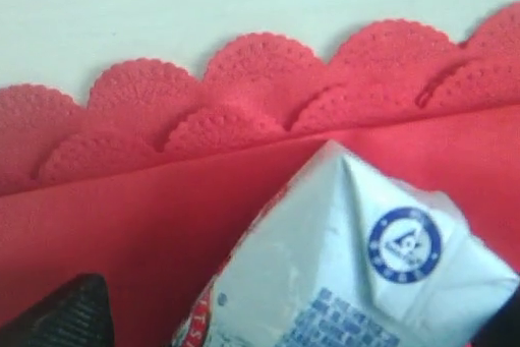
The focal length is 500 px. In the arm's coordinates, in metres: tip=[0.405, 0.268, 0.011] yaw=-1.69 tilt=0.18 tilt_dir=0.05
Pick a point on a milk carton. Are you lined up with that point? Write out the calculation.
Milk carton: pixel (338, 319)
Where the gripper would land: (290, 307)
Error right in the picture ~ 0.009 m
Error up in the picture ~ 0.009 m (measured parallel to the ground, though from here the point appears below the landing spot)
Picture right, in the arm's axes = (cos(yaw), sin(yaw)) = (cos(-1.69), sin(-1.69)) = (-0.119, -0.993)
Picture up, in the arm's axes = (-sin(yaw), cos(yaw)) = (0.993, -0.119)
Move = error right * picture right + error up * picture up = 0.009 * (-0.119, -0.993) + 0.009 * (0.993, -0.119) = (0.008, -0.010) m
Goal = tip + move = (0.405, 0.268) + (0.008, -0.010) = (0.413, 0.258) m
Distance to move = sqrt(0.008**2 + (-0.010)**2) = 0.013 m
Lined up (within 0.02 m)? 0.013 < 0.02, so yes
